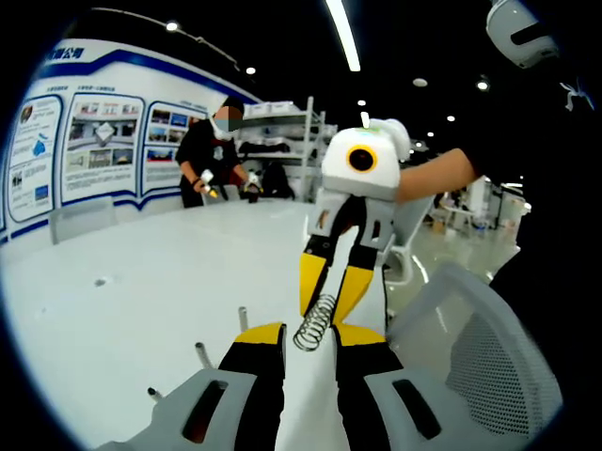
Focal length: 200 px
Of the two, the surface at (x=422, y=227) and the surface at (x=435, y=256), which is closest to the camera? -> The surface at (x=435, y=256).
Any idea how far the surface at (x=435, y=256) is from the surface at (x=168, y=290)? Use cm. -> 334 centimetres.
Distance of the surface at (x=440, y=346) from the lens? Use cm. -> 19 centimetres.
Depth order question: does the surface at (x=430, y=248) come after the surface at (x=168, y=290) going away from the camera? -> Yep.
